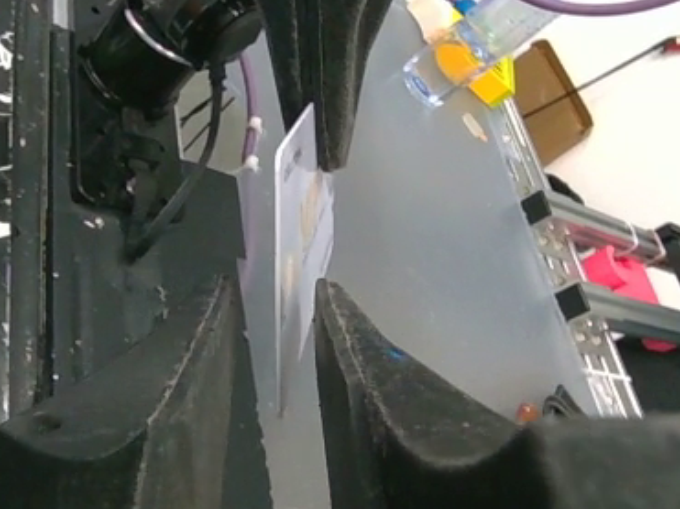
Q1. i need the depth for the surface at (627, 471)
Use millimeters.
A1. 34 mm

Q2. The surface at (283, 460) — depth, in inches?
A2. 15.8 in

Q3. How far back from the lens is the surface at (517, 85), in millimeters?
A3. 2565 mm

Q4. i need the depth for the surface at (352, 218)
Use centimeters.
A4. 54.9 cm

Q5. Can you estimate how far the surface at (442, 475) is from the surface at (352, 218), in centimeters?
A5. 50.6 cm

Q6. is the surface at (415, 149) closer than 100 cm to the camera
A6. yep

